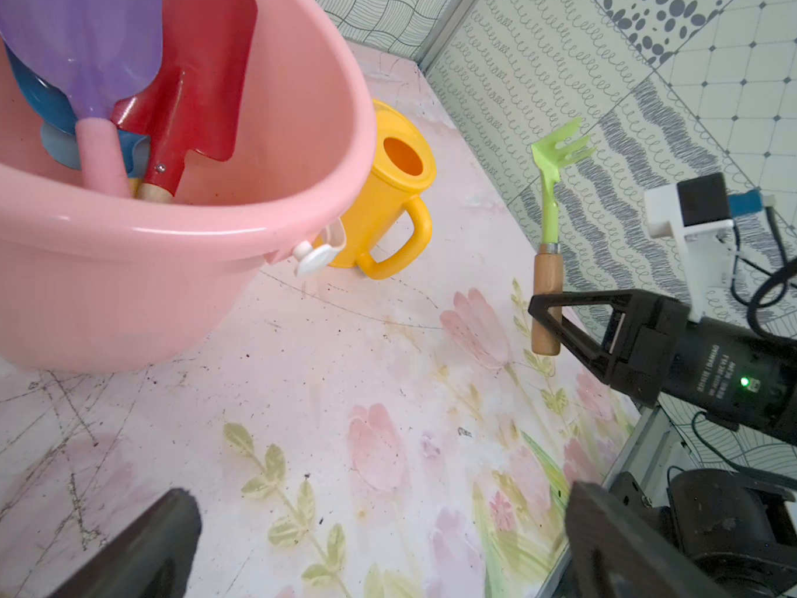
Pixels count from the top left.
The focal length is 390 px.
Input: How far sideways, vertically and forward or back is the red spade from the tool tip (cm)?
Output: 12 to the left, 7 up and 19 forward
